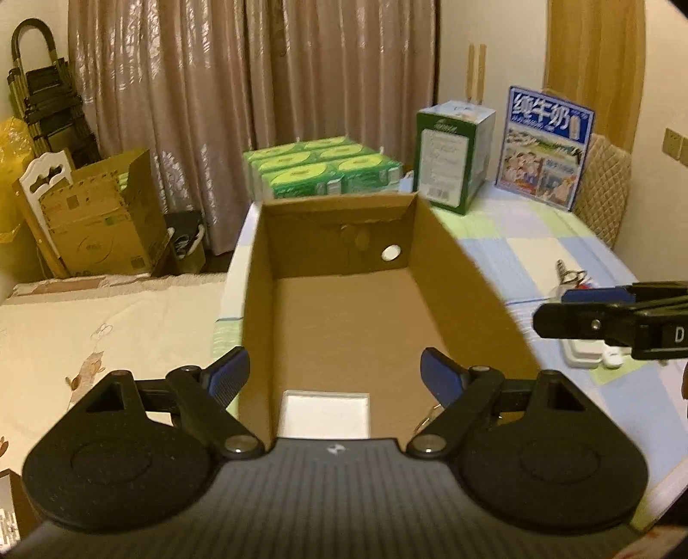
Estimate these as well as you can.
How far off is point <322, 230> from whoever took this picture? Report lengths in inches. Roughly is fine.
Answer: 17
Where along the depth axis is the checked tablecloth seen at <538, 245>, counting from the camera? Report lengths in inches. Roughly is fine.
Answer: 22
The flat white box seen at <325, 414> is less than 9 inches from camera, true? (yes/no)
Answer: no
